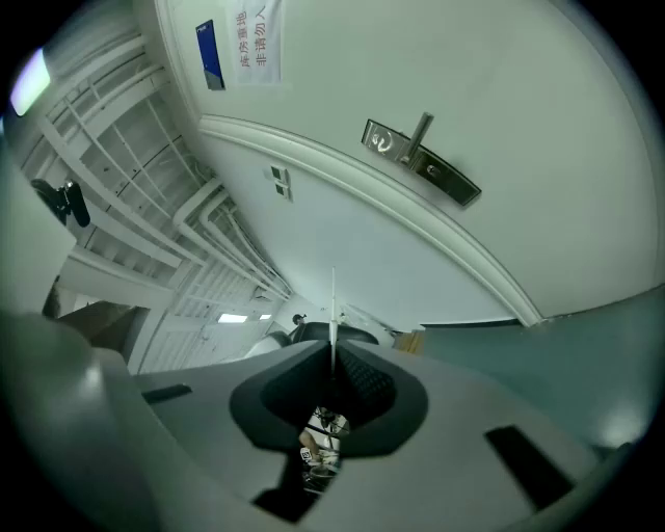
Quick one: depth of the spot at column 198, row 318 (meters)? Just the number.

2.054

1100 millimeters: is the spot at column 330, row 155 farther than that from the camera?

no

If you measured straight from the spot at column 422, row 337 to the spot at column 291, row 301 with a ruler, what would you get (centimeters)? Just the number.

411.7

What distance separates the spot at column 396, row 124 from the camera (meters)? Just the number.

0.280

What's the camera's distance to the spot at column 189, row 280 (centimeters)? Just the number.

142.6

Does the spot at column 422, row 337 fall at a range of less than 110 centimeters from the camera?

no

